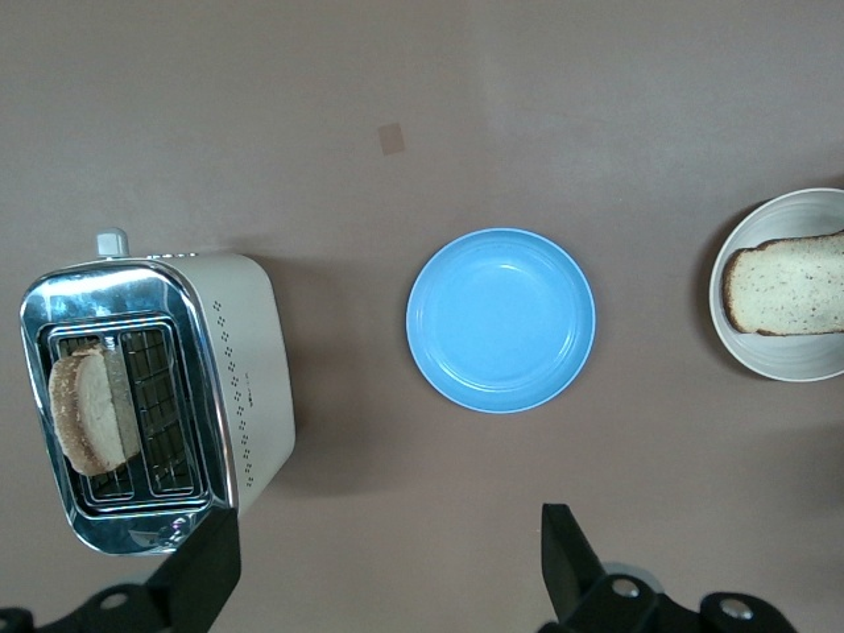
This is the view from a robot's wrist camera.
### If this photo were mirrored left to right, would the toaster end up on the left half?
No

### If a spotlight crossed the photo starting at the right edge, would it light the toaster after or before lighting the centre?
After

